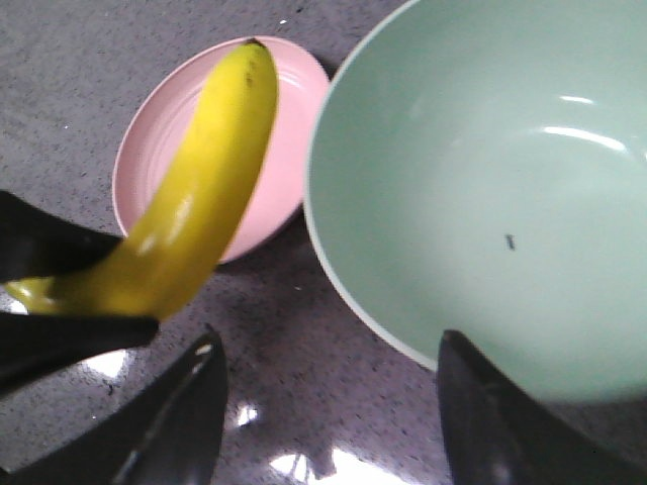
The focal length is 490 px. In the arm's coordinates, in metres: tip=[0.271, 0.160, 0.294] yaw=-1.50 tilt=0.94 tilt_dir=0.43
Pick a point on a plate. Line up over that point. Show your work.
Plate: at (292, 102)
Where the gripper would land: (472, 434)
Offset right in the picture ≈ -0.094 m
Offset up in the picture ≈ 0.244 m
Picture right, in the arm's axes = (cos(yaw), sin(yaw)) = (cos(-1.50), sin(-1.50)) = (0.071, -0.997)
Picture up, in the arm's axes = (-sin(yaw), cos(yaw)) = (0.997, 0.071)
Move = offset right * picture right + offset up * picture up = -0.094 * (0.071, -0.997) + 0.244 * (0.997, 0.071) = (0.237, 0.111) m
Goal = tip + move = (0.271, 0.160) + (0.237, 0.111) = (0.508, 0.271) m
Distance to move = sqrt(0.237^2 + 0.111^2) = 0.262 m
Lined up to begin with (within 0.02 m)? 0.262 >= 0.02, so no
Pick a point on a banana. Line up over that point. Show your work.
Banana: at (201, 191)
Where the gripper would land: (472, 434)
Offset right in the picture ≈ -0.077 m
Offset up in the picture ≈ 0.094 m
Picture right, in the arm's axes = (cos(yaw), sin(yaw)) = (cos(-1.50), sin(-1.50)) = (0.071, -0.997)
Picture up, in the arm's axes = (-sin(yaw), cos(yaw)) = (0.997, 0.071)
Move = offset right * picture right + offset up * picture up = -0.077 * (0.071, -0.997) + 0.094 * (0.997, 0.071) = (0.088, 0.083) m
Goal = tip + move = (0.271, 0.160) + (0.088, 0.083) = (0.359, 0.243) m
Distance to move = sqrt(0.088^2 + 0.083^2) = 0.121 m
Lined up to begin with (within 0.02 m)? 0.121 >= 0.02, so no
